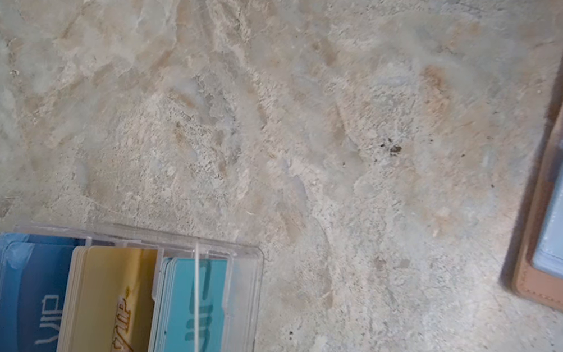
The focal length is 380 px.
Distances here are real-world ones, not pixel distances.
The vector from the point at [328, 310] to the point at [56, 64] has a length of 22cm.
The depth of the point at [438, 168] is 24cm.
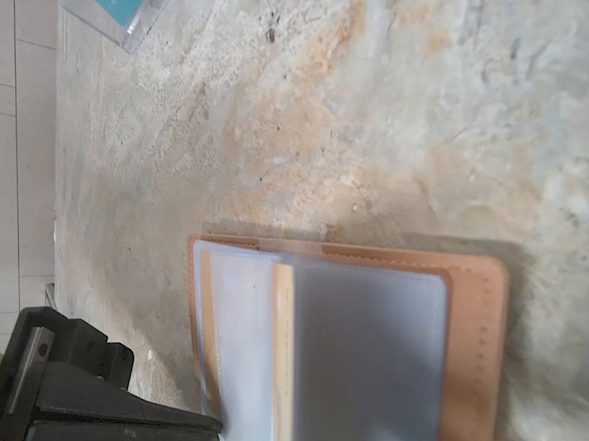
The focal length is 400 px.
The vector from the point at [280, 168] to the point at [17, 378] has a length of 15cm.
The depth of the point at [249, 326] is 16cm.
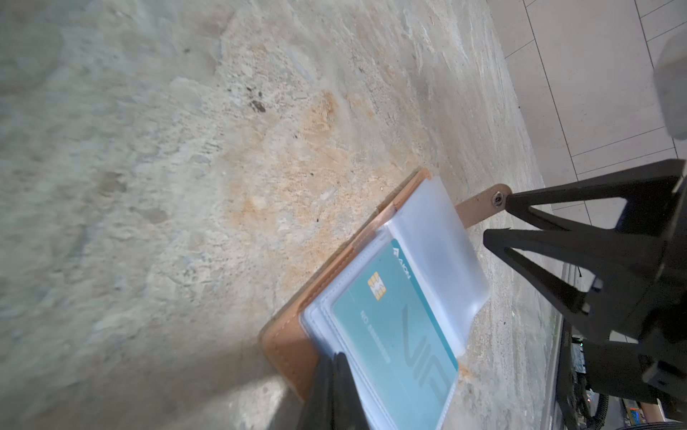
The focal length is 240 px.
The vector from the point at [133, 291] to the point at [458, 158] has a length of 26cm.
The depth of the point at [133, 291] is 7cm.
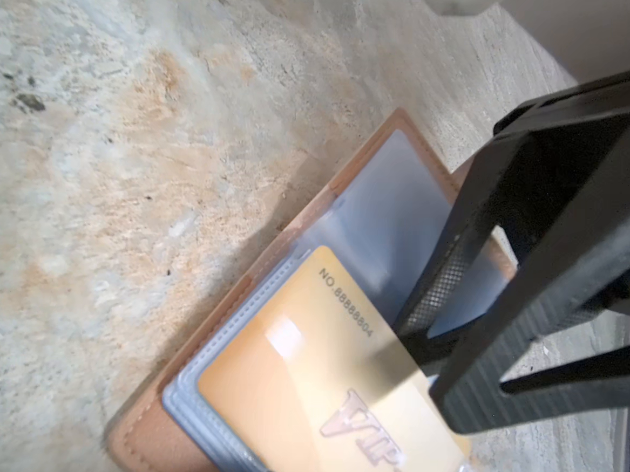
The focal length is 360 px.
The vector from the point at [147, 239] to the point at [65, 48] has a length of 6cm.
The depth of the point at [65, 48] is 10cm.
